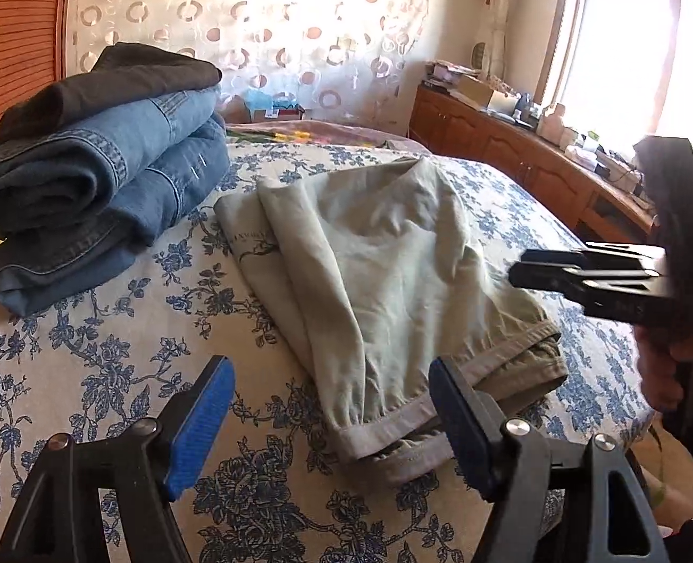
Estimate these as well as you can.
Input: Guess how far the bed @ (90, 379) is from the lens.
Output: Approximately 13.4 cm.
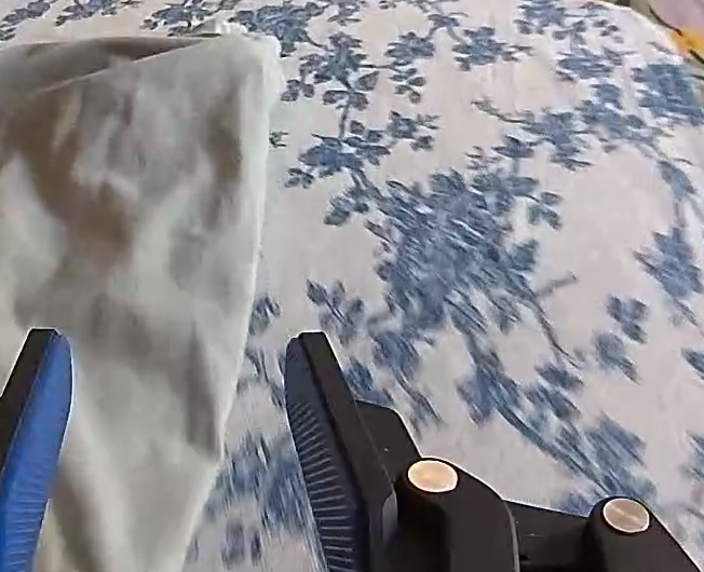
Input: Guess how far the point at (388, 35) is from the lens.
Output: Approximately 34.6 cm.
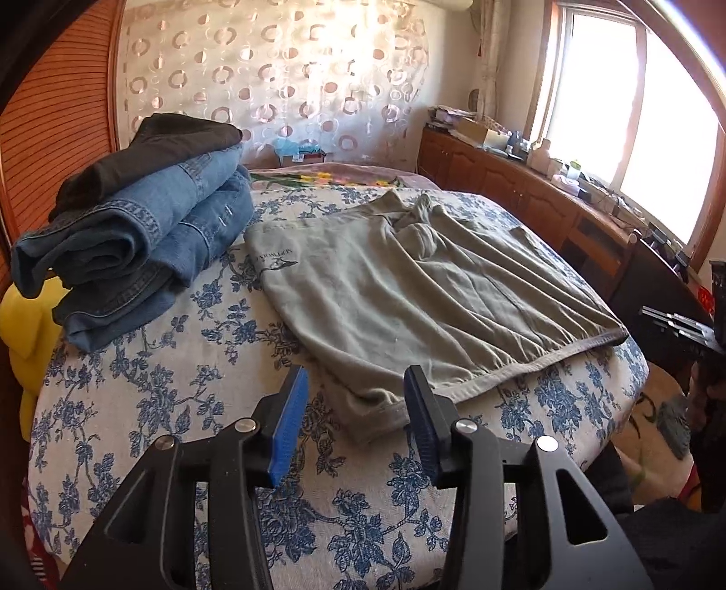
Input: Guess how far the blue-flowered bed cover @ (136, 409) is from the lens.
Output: Approximately 13.7 cm.
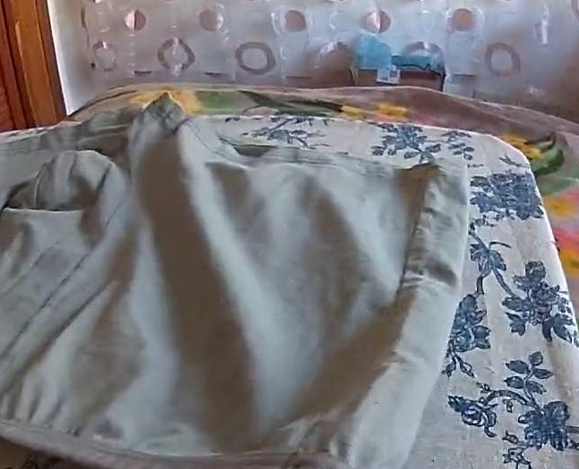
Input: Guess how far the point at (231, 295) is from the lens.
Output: Approximately 23.0 cm.
